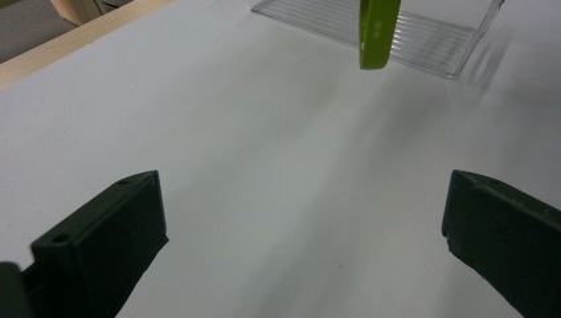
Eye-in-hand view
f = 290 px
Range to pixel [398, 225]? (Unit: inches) About 7.5 in.
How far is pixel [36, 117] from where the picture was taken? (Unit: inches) Looks like 10.2 in.
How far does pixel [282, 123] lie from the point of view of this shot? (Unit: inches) 9.7 in.
